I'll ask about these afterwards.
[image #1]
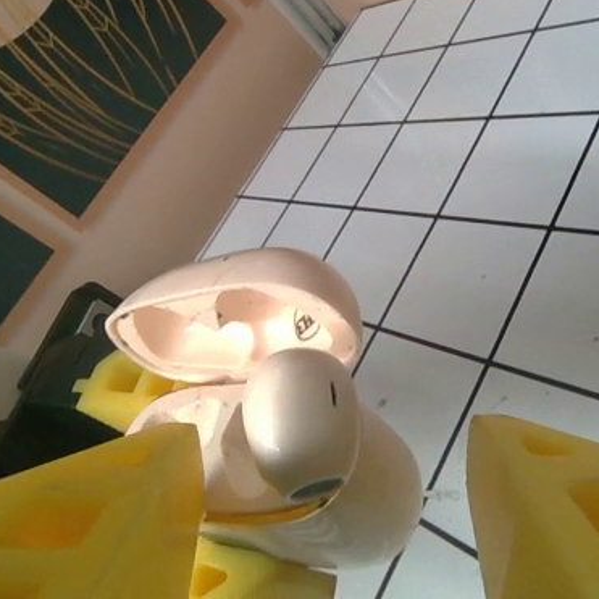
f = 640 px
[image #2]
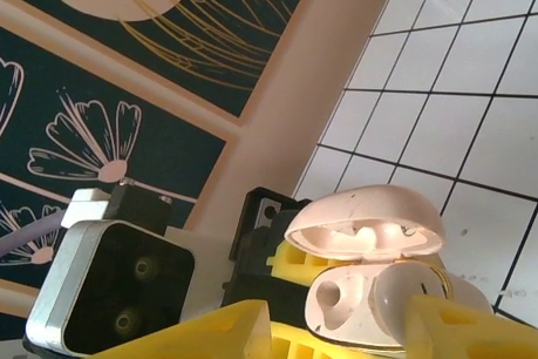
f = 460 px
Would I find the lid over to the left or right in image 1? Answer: left
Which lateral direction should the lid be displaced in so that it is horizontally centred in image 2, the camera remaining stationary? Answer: left
